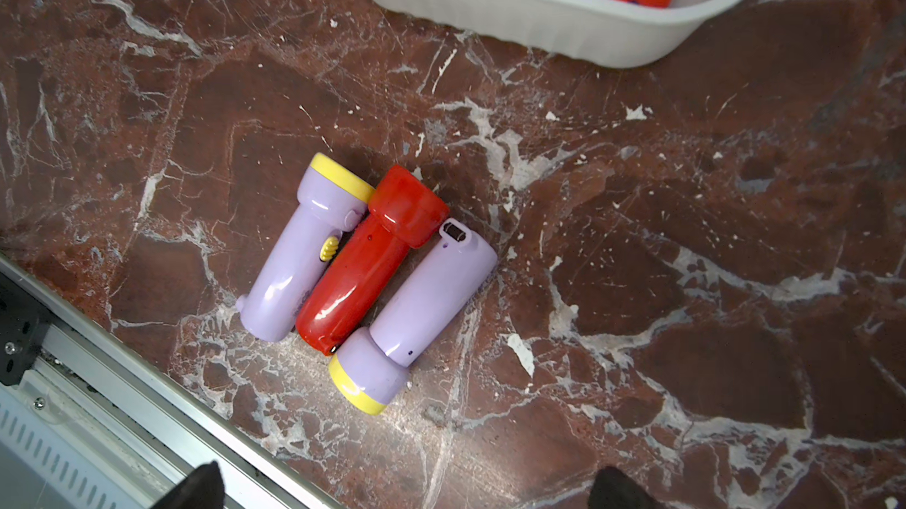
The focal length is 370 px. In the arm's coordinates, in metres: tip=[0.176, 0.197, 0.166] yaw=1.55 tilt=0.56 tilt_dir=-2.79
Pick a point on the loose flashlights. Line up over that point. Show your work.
Loose flashlights: pixel (373, 274)
Going straight down, the gripper lands at: (458, 364)
Offset right in the picture ≈ -0.050 m
Offset up in the picture ≈ 0.056 m
Picture right, in the arm's axes = (cos(yaw), sin(yaw)) = (cos(1.55), sin(1.55)) = (0.021, 1.000)
Picture up, in the arm's axes = (-sin(yaw), cos(yaw)) = (-1.000, 0.021)
Move = offset right · picture right + offset up · picture up = -0.050 · (0.021, 1.000) + 0.056 · (-1.000, 0.021) = (-0.057, -0.049) m
New position = tip + move = (0.176, 0.197) + (-0.057, -0.049) = (0.119, 0.148) m
Length of the move = √((-0.057)² + (-0.049)²) = 0.075 m
Lined up before moving (within 0.02 m)? 0.075 ≥ 0.02, so no
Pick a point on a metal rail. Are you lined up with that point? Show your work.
Metal rail: pixel (116, 348)
Going straight down, the gripper lands at: (458, 364)
Offset right in the picture ≈ -0.282 m
Offset up in the picture ≈ -0.001 m
Picture right, in the arm's axes = (cos(yaw), sin(yaw)) = (cos(1.55), sin(1.55)) = (0.021, 1.000)
Picture up, in the arm's axes = (-sin(yaw), cos(yaw)) = (-1.000, 0.021)
Move = offset right · picture right + offset up · picture up = -0.282 · (0.021, 1.000) + (-0.001) · (-1.000, 0.021) = (-0.005, -0.282) m
New position = tip + move = (0.176, 0.197) + (-0.005, -0.282) = (0.171, -0.085) m
Length of the move = √((-0.005)² + (-0.282)²) = 0.282 m
Lined up (within 0.02 m)? 0.282 ≥ 0.02, so no
